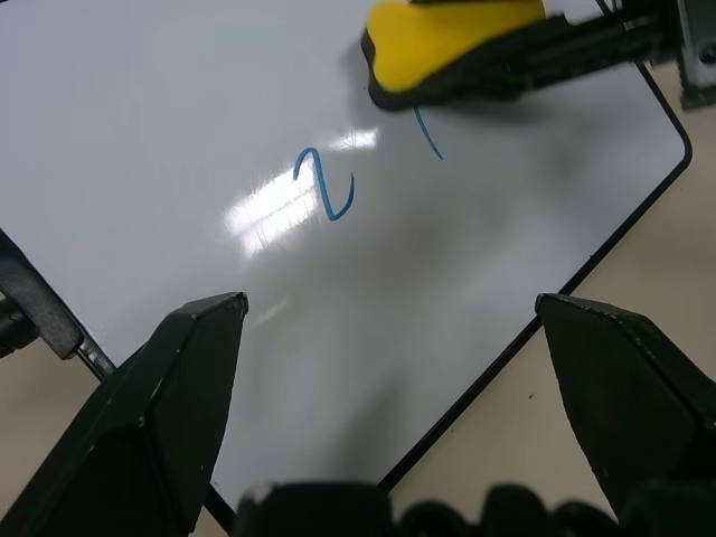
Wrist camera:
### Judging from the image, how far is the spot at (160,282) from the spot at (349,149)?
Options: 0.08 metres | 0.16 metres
0.08 metres

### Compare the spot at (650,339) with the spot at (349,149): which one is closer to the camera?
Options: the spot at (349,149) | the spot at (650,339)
the spot at (650,339)

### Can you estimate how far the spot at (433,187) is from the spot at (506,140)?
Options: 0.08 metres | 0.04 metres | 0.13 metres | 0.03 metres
0.04 metres

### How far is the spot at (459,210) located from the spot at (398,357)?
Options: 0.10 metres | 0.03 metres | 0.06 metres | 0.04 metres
0.06 metres

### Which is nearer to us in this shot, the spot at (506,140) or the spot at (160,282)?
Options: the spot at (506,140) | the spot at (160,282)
the spot at (160,282)

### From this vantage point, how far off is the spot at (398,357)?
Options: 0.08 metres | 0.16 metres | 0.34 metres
0.16 metres

